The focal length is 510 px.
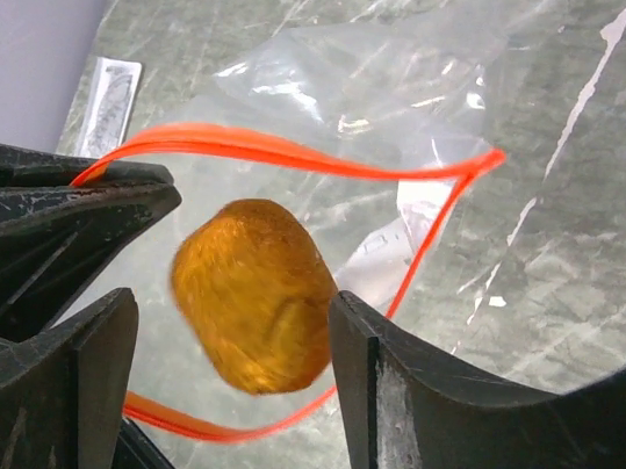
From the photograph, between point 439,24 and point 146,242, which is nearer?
point 439,24

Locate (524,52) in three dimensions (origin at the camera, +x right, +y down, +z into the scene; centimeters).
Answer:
(12.5, -10.9, 31.8)

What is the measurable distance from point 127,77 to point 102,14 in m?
0.133

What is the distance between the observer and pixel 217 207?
43.0 centimetres

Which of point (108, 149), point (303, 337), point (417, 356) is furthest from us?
point (108, 149)

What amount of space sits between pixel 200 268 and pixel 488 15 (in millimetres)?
278

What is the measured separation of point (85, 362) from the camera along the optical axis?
98 millimetres

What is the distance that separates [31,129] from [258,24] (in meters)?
0.321

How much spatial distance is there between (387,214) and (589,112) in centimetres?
12.7

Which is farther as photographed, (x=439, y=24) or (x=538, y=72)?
(x=439, y=24)

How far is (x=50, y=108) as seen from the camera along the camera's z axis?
57.0cm

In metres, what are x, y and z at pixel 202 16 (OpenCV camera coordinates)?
(-0.105, -0.206, 0.467)

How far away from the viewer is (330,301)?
0.452 feet

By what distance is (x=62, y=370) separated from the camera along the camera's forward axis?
3.42 inches

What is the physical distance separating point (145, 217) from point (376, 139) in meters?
0.219

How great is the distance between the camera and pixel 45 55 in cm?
54.4

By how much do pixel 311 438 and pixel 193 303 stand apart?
0.253 meters

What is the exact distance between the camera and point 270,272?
0.461 ft

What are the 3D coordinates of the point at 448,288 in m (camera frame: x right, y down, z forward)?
(0.083, 0.034, 0.324)

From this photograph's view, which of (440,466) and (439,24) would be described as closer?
(440,466)

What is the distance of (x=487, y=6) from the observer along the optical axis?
1.091 ft

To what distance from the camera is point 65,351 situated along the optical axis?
0.092 meters

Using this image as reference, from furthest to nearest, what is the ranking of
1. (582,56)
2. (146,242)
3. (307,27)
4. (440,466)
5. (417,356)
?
(146,242), (307,27), (582,56), (417,356), (440,466)
